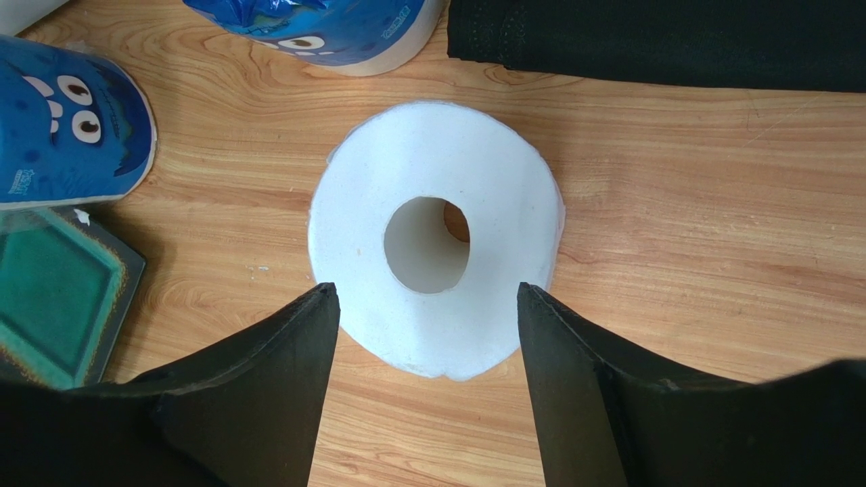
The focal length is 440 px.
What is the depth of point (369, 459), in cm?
33.9
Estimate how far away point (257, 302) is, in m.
0.341
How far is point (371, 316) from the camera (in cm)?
18.7
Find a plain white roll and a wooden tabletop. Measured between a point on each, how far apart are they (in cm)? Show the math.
Plain white roll: at (488, 182), depth ≈ 16.4 cm
Wooden tabletop: at (712, 253), depth ≈ 25.0 cm
Difference in the image plane ≈ 14.5 cm
Depth difference = 25.0 − 16.4 = 8.6 cm
Straight-line distance = √(difference in the image plane² + depth difference²) = √(14.5² + 8.6²) = 16.9 cm
